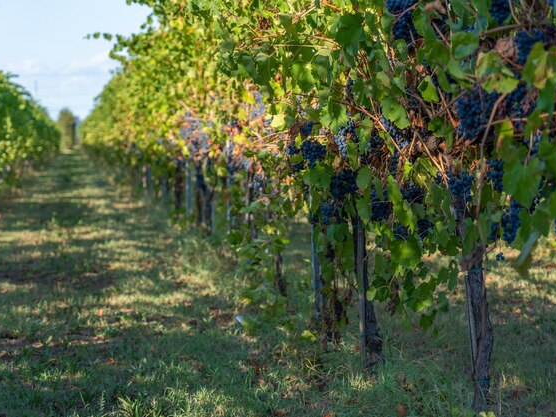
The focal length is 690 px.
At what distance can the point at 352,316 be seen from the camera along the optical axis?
25.6 feet

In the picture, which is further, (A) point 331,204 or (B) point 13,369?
(B) point 13,369

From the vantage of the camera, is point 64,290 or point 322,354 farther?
point 64,290

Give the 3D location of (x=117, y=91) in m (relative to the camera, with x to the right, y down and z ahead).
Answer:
(-5.52, -4.03, 23.99)

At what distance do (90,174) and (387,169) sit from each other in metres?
37.4

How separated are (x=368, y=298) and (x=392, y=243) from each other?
30.9 inches

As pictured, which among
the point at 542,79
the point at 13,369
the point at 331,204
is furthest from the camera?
the point at 13,369

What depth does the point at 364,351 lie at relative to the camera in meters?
5.66

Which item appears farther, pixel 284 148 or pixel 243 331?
pixel 243 331

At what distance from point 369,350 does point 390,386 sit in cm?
73

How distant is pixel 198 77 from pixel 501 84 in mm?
8190

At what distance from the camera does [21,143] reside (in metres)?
23.9

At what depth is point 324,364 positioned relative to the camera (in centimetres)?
597

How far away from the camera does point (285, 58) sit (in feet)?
14.8

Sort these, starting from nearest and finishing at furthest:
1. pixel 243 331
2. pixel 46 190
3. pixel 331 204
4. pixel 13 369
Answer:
pixel 331 204, pixel 13 369, pixel 243 331, pixel 46 190

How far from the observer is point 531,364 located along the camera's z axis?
19.5 ft

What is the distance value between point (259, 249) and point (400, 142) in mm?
2584

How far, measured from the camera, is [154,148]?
568 inches

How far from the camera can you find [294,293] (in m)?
9.00

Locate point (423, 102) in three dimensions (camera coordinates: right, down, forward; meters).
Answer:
(0.85, -0.62, 4.03)

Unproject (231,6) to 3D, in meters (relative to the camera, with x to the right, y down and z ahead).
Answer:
(-0.38, -1.65, 5.67)

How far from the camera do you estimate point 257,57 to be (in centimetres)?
433

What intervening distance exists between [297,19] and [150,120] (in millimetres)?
10362
